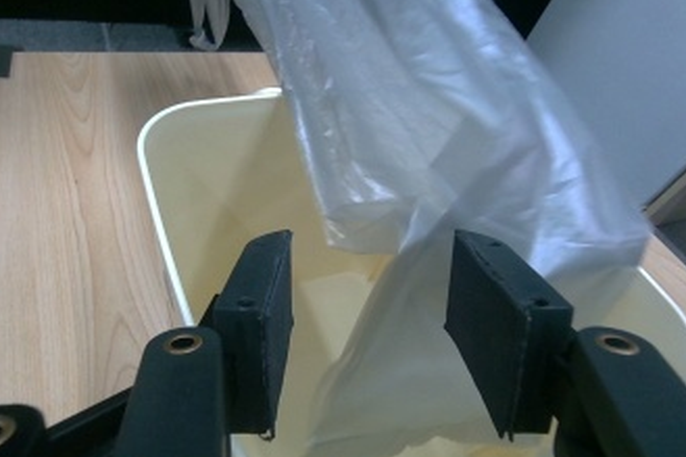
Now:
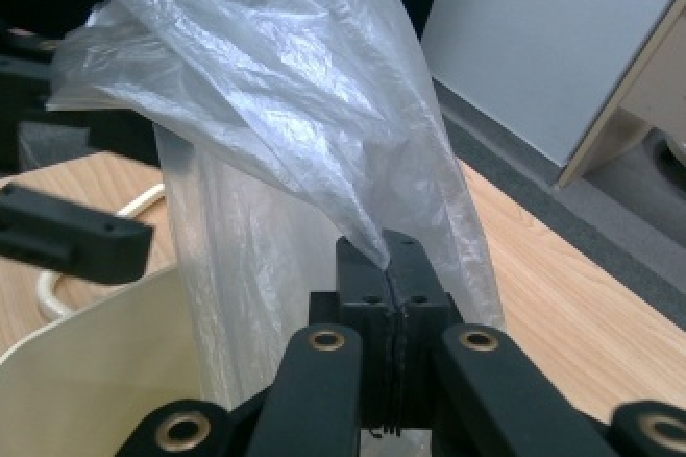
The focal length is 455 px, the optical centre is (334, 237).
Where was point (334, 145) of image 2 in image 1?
out of view
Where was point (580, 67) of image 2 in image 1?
[685, 110]
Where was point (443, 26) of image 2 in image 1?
[544, 44]
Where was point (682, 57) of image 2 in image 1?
out of view
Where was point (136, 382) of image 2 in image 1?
[245, 218]
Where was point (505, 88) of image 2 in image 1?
[596, 118]
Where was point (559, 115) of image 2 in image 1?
[649, 156]
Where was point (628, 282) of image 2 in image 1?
out of view
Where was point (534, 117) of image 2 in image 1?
[620, 154]
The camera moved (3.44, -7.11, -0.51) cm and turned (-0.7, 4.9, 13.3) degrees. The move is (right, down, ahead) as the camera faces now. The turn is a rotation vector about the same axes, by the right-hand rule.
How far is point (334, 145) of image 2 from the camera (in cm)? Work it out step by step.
Same point in image 1: out of view, so can't triangulate
Depth ≈ 11.6 cm
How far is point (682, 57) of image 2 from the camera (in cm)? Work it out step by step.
Same point in image 1: out of view, so can't triangulate
Depth ≈ 113.7 cm
